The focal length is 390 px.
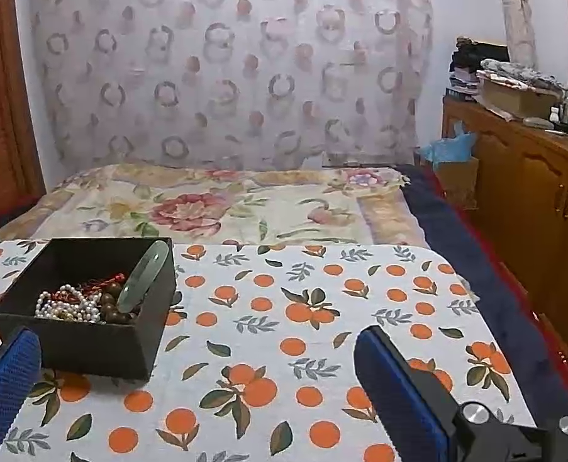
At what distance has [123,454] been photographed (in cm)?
20.4

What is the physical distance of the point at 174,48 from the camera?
190.5 centimetres

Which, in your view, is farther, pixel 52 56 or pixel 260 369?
pixel 52 56

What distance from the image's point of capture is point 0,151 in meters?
1.069

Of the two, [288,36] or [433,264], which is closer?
[433,264]

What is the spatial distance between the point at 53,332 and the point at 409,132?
7.275 feet

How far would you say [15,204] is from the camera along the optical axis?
3.761ft

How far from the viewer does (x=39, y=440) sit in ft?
0.649

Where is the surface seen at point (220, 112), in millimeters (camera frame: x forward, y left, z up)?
(2089, 342, 664)

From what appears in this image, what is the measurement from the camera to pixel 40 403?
22.7cm

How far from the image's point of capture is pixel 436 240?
3.421 ft

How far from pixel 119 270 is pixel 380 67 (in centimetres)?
202.3

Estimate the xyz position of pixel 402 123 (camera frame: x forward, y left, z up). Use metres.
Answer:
(2.131, -0.714, 0.606)

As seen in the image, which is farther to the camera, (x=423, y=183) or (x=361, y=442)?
(x=423, y=183)

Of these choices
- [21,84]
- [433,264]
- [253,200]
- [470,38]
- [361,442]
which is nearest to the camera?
[361,442]

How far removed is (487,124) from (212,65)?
1.477 meters

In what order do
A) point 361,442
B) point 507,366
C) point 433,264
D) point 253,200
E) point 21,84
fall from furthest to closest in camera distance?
point 21,84
point 253,200
point 433,264
point 507,366
point 361,442

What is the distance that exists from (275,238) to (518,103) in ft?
4.140

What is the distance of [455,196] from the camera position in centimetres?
180.2

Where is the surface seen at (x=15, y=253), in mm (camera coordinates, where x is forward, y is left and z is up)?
(418, 347, -32)

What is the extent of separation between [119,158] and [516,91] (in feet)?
7.128

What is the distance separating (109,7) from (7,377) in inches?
90.34

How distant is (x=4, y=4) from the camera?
1024mm
